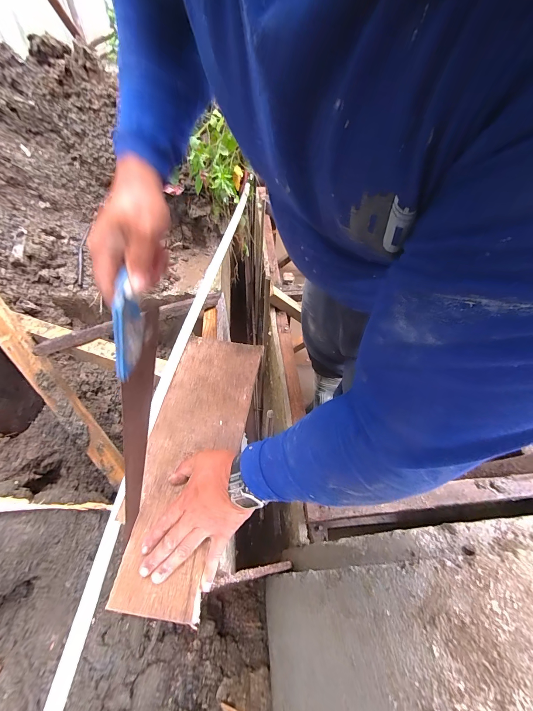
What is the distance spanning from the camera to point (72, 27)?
1491 millimetres

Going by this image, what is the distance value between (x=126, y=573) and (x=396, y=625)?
37.0 centimetres

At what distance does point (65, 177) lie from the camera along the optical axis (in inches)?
32.31

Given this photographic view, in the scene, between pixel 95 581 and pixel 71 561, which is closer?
pixel 95 581

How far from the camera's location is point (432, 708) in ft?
1.11

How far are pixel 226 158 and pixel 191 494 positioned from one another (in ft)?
2.59

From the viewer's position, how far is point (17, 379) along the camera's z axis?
664 millimetres

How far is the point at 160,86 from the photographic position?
30.1 centimetres

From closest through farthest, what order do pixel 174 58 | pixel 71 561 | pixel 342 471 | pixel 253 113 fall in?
pixel 253 113 < pixel 342 471 < pixel 174 58 < pixel 71 561

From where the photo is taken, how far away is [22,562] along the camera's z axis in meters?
0.51

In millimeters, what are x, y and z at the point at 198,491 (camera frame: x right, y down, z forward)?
(-96, 192, 401)

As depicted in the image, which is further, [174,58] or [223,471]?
[223,471]

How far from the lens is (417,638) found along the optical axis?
1.217 feet

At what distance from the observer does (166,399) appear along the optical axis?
1.690 feet

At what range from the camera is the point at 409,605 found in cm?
39.1

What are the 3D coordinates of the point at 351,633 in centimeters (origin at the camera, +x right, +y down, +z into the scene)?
(12.2, 40.1, 41.3)

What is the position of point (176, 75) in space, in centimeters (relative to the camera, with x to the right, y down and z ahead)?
(-9.4, -29.3, 29.9)

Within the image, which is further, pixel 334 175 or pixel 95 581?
pixel 95 581

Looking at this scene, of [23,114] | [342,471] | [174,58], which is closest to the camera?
[342,471]

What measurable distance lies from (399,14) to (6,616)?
0.93 metres

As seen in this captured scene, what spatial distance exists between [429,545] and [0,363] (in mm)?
901

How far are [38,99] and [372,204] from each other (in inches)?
42.65

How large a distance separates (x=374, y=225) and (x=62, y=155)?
104.0 cm
